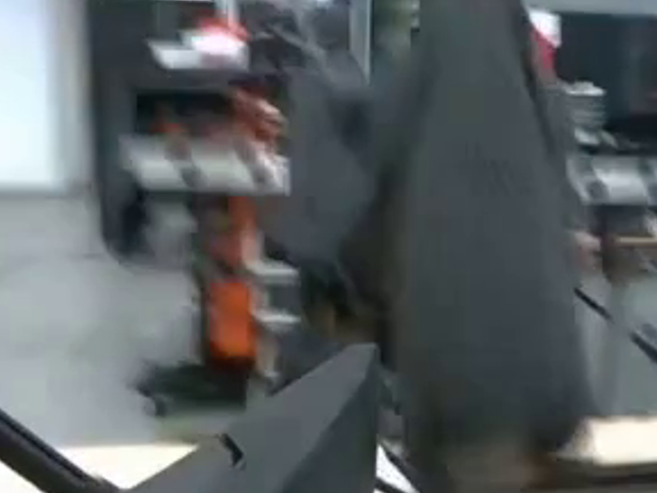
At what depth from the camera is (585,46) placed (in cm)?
448.4

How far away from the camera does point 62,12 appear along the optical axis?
4.803m

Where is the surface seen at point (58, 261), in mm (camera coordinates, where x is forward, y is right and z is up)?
(4622, -1554, -87)

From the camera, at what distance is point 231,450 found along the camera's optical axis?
7.3 cm

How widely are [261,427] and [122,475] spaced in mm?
642

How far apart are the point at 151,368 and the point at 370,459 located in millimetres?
2867

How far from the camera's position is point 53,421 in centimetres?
261.6

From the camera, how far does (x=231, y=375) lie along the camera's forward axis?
8.768ft

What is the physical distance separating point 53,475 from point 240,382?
6.943 feet

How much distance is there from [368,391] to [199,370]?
8.969 feet

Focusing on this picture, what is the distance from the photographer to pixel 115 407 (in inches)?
105.90

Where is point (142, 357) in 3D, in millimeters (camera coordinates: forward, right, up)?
(3156, -737, -451)

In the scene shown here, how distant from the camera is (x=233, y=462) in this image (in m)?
0.070

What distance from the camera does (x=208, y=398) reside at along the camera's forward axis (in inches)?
103.29

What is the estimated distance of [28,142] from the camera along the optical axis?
495.3 cm

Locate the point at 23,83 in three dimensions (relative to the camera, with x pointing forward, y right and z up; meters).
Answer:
(4.875, -1.840, 1.005)
